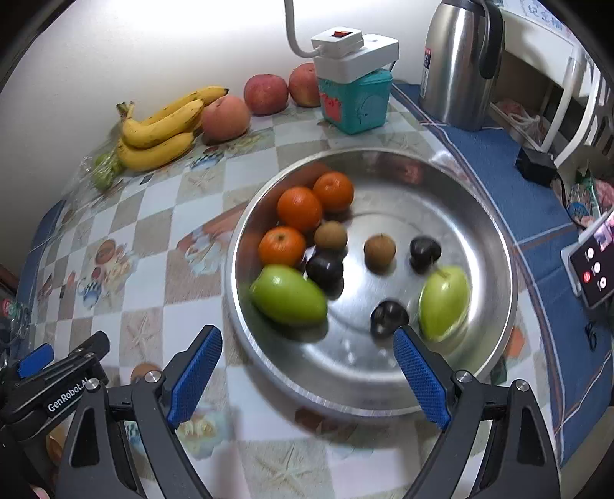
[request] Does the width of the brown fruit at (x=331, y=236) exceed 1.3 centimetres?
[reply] Yes
